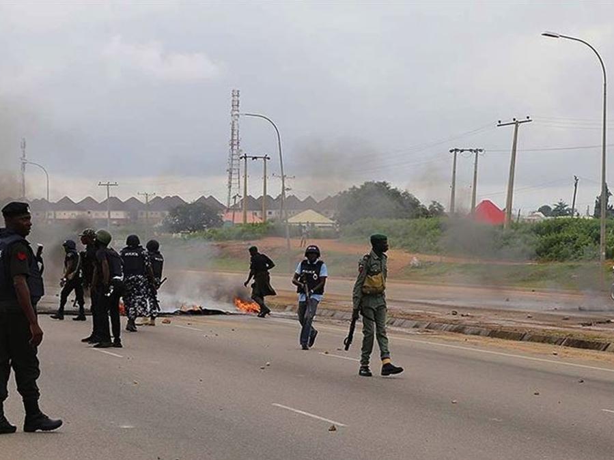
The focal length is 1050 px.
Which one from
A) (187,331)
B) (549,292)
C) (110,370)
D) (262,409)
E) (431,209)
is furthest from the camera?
(431,209)

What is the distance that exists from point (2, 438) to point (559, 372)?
874 cm

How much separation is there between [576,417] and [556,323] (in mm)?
14918

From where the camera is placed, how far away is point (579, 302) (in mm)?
34226

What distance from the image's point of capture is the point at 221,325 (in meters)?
22.9

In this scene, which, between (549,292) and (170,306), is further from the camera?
(549,292)

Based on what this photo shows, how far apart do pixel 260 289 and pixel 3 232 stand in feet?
56.7

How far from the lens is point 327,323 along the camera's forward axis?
2568cm

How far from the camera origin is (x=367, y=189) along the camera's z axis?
5463cm

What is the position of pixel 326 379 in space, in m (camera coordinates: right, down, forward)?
(0.25, 1.93, 13.62)

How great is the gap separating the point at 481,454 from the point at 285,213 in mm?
45570

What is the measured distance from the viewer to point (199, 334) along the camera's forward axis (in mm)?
20167

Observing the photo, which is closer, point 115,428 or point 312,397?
point 115,428

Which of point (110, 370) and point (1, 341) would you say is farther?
point (110, 370)

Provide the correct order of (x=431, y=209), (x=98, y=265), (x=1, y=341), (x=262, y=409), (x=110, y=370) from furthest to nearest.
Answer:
(x=431, y=209) → (x=98, y=265) → (x=110, y=370) → (x=262, y=409) → (x=1, y=341)

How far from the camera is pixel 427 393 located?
40.6 ft

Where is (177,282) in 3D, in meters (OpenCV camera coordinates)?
(-4.54, 1.83, 37.03)

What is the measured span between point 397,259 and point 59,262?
2463 centimetres

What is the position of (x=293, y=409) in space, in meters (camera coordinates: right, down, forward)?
(-0.14, 1.87, 10.95)

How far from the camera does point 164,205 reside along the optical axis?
2057 inches

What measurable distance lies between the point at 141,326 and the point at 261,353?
532 cm

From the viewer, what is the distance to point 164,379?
1324 centimetres

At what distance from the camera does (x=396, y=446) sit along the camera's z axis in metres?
8.99
